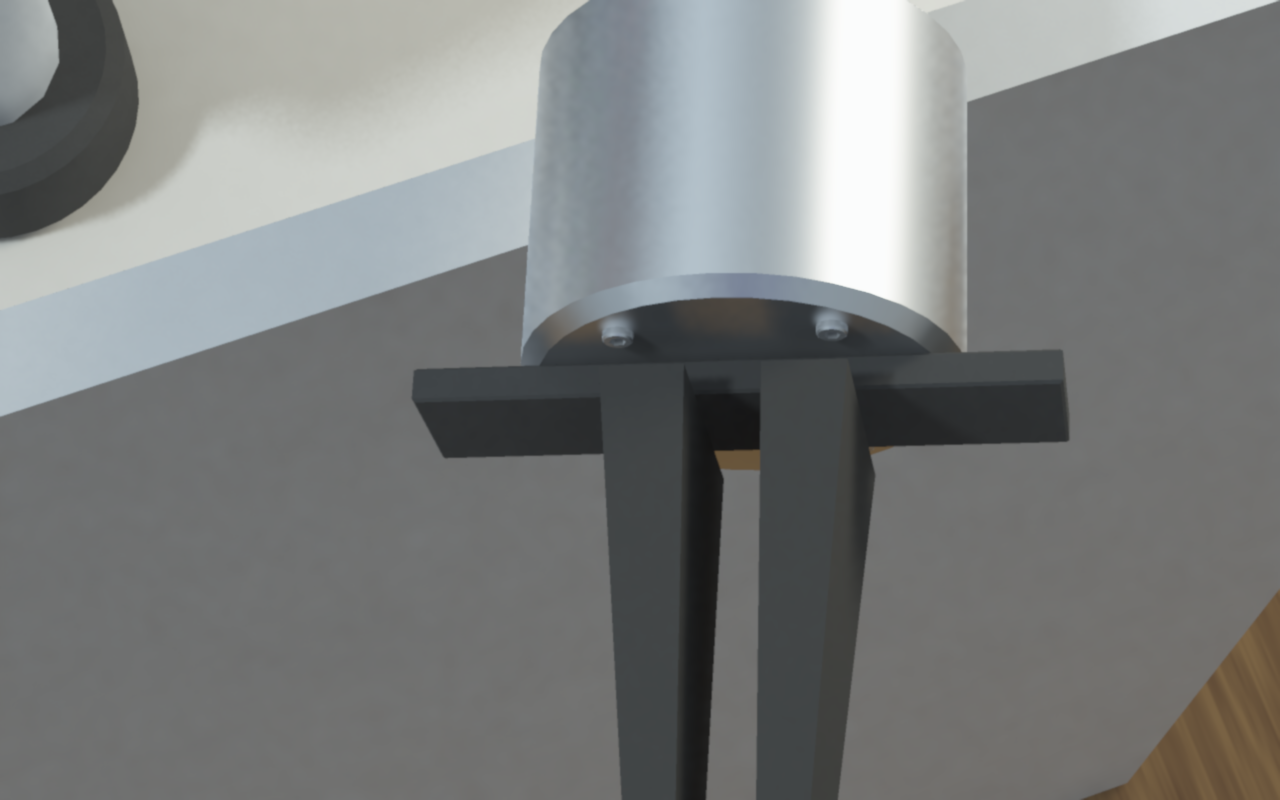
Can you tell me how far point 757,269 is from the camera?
0.496 meters

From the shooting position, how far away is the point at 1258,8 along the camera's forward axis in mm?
625

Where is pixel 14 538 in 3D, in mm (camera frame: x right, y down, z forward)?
(-128, 28, 659)

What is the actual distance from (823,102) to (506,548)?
0.987 feet

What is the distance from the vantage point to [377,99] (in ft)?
2.699

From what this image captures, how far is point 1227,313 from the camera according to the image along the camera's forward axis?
82.3 centimetres

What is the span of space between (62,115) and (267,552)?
0.130 metres

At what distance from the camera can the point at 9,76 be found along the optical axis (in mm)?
762

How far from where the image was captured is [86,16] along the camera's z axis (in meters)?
0.790

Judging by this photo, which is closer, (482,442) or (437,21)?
(482,442)

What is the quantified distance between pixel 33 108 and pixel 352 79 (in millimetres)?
86

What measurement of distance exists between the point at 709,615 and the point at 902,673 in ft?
1.940

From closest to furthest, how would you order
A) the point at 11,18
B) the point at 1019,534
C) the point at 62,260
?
the point at 11,18
the point at 62,260
the point at 1019,534

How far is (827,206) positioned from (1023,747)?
86.7 centimetres

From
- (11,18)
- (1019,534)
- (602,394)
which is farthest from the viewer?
(1019,534)

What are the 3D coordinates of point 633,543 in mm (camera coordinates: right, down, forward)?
(-1, 22, 498)

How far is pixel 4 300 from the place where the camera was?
80.4cm

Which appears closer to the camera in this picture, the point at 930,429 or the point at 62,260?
the point at 930,429

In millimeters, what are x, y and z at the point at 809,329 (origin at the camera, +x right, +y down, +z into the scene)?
(27, -11, 506)

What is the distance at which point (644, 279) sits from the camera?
49.9 centimetres

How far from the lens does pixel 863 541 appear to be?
1.740 feet

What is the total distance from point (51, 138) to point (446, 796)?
0.328 meters
